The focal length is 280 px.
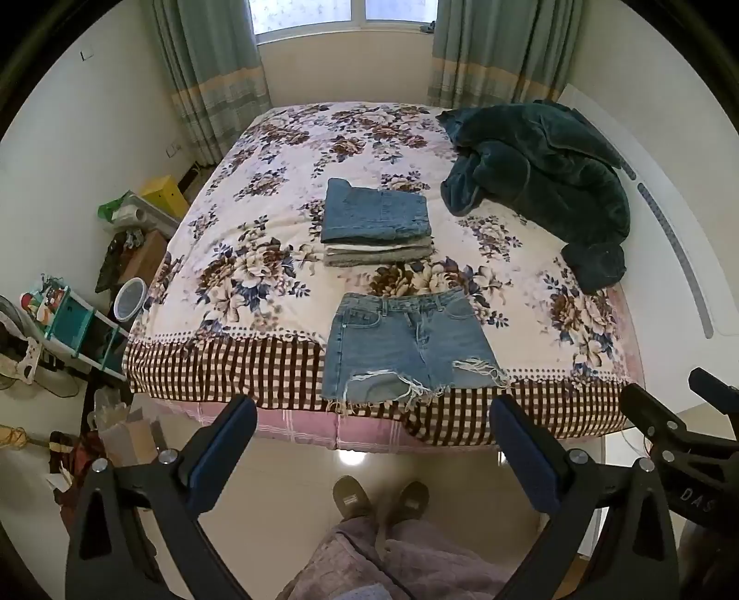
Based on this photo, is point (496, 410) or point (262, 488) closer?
point (496, 410)

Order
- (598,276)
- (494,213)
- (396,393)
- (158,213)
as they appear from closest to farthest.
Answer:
(396,393)
(598,276)
(494,213)
(158,213)

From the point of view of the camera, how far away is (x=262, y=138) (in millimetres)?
904

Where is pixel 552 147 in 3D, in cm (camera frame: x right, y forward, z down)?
(50.0, 56.2, -45.8)

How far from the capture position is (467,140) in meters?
0.682

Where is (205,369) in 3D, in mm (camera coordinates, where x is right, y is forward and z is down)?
(-333, 494, 112)

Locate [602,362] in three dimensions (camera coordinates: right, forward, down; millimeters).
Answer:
(480, 437, 103)

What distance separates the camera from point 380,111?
0.963m

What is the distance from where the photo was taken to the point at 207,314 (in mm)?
557

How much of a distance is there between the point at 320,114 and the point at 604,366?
1.293 meters

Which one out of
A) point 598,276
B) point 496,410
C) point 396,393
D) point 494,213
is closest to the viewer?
point 496,410

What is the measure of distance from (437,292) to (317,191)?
0.440 meters

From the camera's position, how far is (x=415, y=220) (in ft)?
1.739

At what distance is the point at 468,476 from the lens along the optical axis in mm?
813

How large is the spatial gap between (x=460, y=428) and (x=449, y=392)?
0.063 meters

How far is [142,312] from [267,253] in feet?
1.313

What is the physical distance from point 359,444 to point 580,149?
2.995 ft

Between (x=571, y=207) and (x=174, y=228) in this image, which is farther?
(x=174, y=228)

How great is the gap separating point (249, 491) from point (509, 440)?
101.5cm

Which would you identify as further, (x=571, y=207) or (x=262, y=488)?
(x=262, y=488)

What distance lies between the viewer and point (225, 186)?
2.544ft

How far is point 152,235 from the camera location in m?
0.948

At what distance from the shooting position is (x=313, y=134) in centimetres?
88.5
